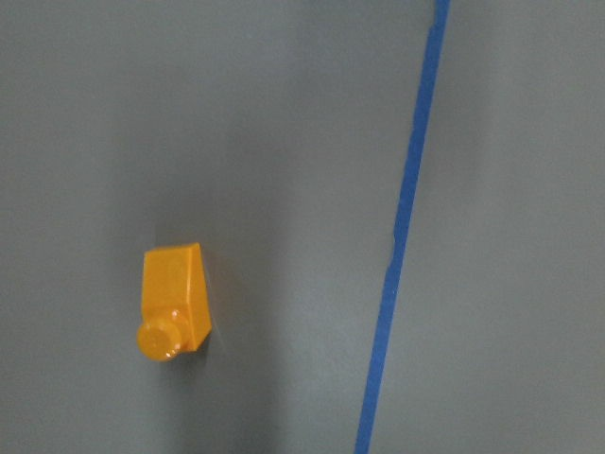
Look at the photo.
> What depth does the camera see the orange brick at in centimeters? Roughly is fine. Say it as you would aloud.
Twenty-seven centimetres.
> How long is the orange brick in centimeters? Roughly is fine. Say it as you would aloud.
Seven centimetres.
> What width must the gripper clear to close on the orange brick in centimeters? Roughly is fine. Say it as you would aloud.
Four centimetres.
